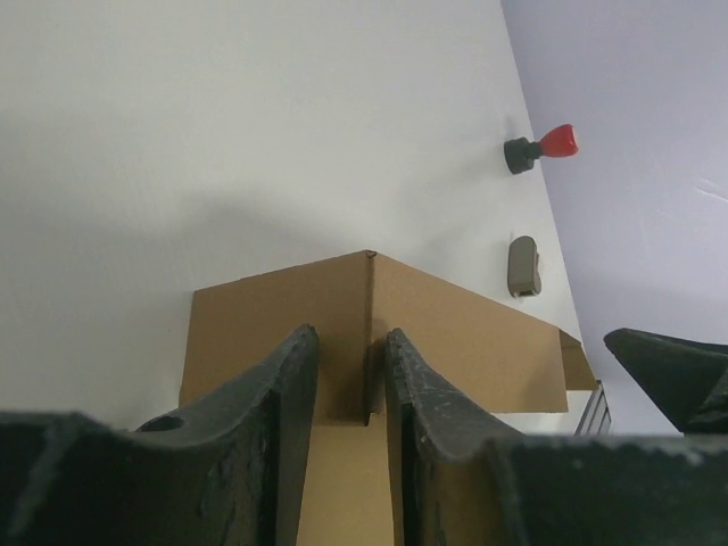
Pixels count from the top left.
Determine whether the spot at (253, 265) or the spot at (395, 338) is closer to the camera.
Answer:
the spot at (395, 338)
Looking at this photo, what's the depth of the spot at (327, 448) in cm?
Answer:
24.2 centimeters
The spot at (245, 466) or the spot at (418, 104), farther from camera?
Answer:
the spot at (418, 104)
Report the depth value at the spot at (413, 437). Measure in cm.
Answer:
7.0 centimeters
Guess how far the spot at (308, 122) is from the lens. Measure in cm.
Answer:
27.8 centimeters
